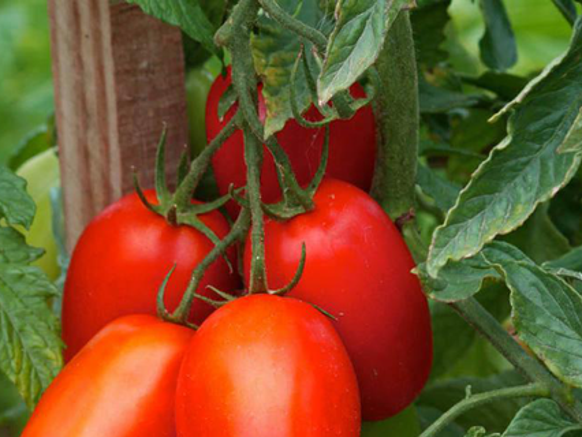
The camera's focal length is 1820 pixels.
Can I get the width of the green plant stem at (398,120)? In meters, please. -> A gripper closing on the green plant stem at (398,120) needs an opening of about 0.013 meters.
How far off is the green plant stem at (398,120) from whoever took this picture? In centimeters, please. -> In camera coordinates, the green plant stem at (398,120) has a depth of 57.6 centimeters.
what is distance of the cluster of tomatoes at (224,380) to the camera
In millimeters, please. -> Relative to the camera, the cluster of tomatoes at (224,380) sits at a depth of 507 millimeters.
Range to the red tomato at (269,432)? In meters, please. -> The red tomato at (269,432) appears at a camera distance of 0.501 meters.
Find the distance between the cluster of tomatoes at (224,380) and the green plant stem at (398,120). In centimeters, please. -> The real-world distance between the cluster of tomatoes at (224,380) and the green plant stem at (398,120) is approximately 11.8 centimeters.
